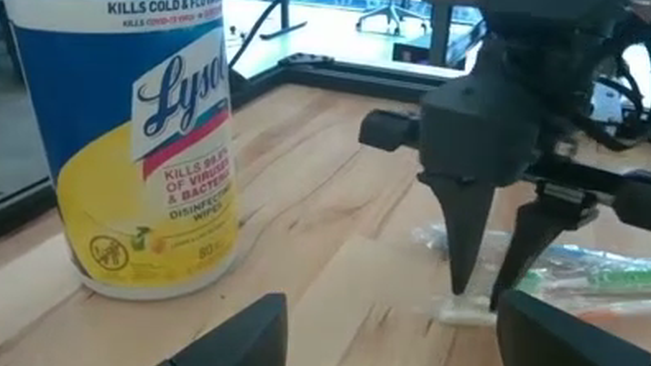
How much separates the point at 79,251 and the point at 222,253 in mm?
83

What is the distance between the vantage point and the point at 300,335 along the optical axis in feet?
1.001

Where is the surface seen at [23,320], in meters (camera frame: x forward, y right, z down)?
(0.313, -0.176, 0.081)

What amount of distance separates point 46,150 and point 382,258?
0.719 feet

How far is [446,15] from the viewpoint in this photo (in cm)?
186.3

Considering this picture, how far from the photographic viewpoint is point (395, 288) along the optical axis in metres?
0.346

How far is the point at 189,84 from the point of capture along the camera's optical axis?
0.283 m

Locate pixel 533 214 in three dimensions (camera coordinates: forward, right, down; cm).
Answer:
(26.9, 10.7, 1.6)

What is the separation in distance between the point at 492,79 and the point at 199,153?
0.161 meters

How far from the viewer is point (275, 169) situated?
50.4 cm

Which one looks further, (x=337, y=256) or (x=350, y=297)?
(x=337, y=256)

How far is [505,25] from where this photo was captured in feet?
0.763

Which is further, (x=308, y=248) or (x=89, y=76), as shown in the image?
(x=308, y=248)

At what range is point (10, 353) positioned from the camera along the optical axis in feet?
0.952

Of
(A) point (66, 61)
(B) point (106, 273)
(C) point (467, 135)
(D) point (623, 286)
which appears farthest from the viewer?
(D) point (623, 286)

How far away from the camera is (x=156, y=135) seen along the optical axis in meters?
0.283

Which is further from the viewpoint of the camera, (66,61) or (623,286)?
(623,286)

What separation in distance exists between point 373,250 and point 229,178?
120 mm

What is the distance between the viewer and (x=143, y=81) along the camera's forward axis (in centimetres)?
26.9

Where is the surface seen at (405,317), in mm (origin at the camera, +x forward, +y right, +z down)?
(319, 49, 83)

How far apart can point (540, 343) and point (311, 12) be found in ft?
15.395

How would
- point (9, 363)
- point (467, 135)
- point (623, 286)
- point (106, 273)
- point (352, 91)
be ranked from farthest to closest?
point (352, 91) → point (623, 286) → point (106, 273) → point (9, 363) → point (467, 135)

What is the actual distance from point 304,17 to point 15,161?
8.933 ft
